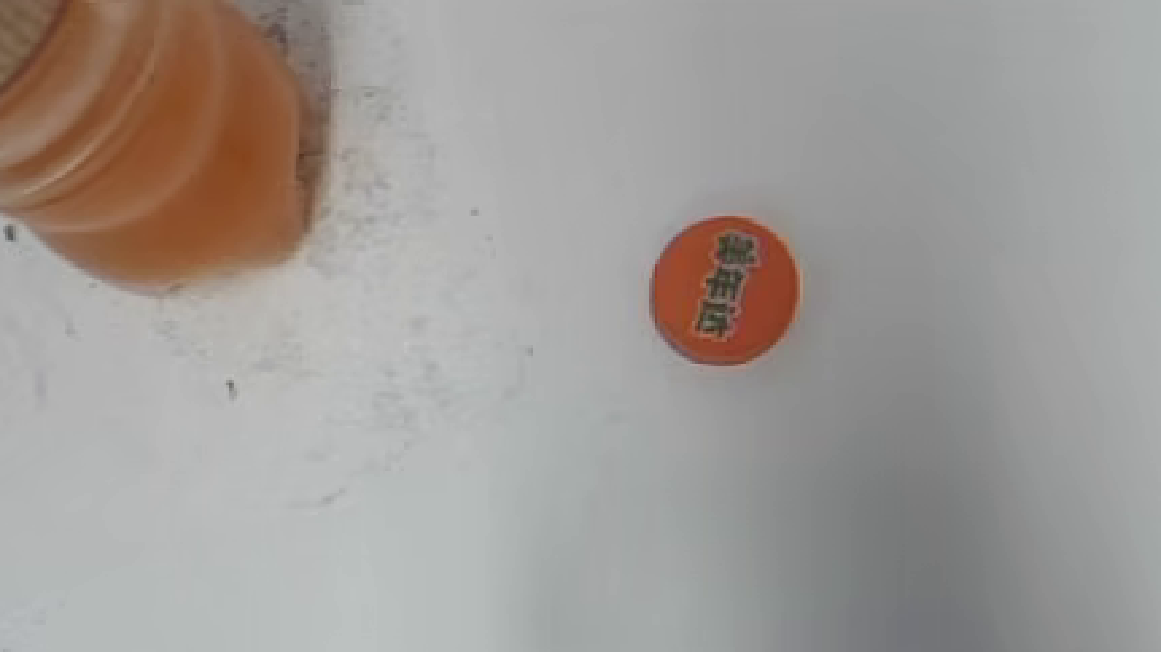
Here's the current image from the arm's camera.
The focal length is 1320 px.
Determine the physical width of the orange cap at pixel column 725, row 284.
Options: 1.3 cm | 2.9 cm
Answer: 2.9 cm
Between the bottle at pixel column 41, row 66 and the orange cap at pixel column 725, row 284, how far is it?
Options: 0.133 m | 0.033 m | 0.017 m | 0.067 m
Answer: 0.133 m
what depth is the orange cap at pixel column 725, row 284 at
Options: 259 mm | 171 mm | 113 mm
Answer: 259 mm
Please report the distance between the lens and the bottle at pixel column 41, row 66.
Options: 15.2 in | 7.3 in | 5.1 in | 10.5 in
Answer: 7.3 in
